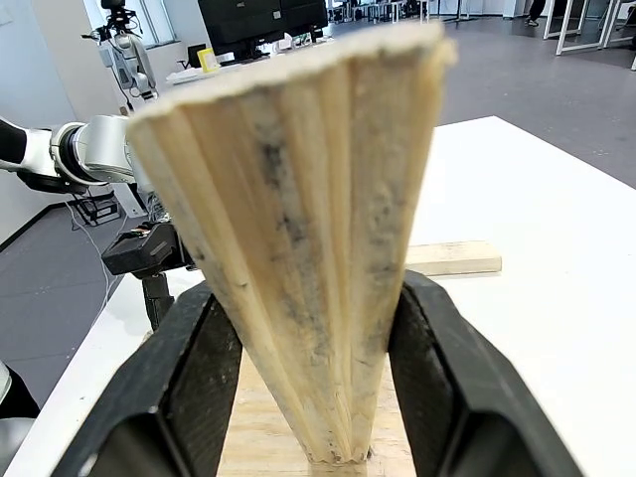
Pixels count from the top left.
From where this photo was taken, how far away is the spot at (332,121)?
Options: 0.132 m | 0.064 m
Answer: 0.064 m
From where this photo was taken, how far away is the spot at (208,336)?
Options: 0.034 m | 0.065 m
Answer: 0.065 m
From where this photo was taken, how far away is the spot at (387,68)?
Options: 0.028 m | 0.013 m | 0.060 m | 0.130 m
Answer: 0.060 m
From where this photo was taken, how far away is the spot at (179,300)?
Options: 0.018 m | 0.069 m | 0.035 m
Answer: 0.069 m
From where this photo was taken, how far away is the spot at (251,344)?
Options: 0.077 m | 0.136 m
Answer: 0.077 m
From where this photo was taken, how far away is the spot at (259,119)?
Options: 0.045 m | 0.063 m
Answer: 0.063 m
